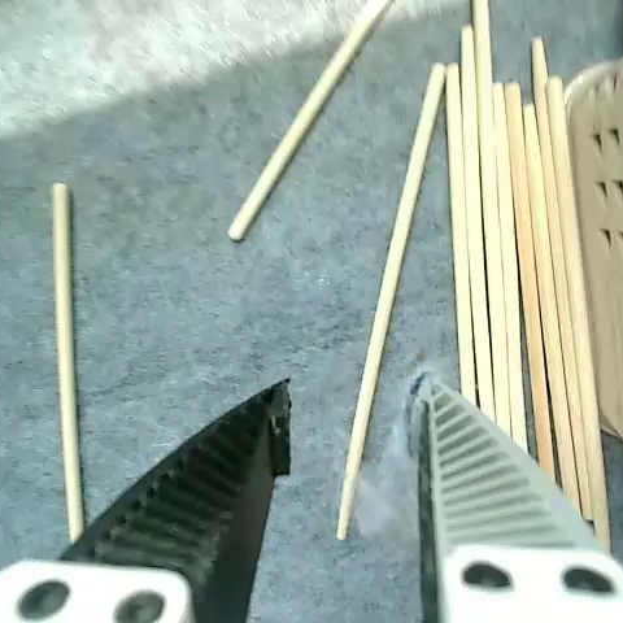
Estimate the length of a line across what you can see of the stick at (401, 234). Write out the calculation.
Physical size ≈ 18.5 cm
Edge pixels: (337, 531), (438, 63)
Size in pixels = √((438 − 337)² + (531 − 63)²) = 479 px
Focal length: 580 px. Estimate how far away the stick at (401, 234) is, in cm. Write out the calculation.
Distance from the camera = focal length × physical size / size in pixels = 580 × 18.5 / 479 = 22.4 cm
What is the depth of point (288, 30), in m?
0.216
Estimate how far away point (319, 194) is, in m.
0.220
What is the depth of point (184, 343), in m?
0.235
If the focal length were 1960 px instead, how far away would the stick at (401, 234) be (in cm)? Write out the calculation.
Distance from the camera = focal length × physical size / size in pixels = 1960 × 18.5 / 479 = 75.7 cm
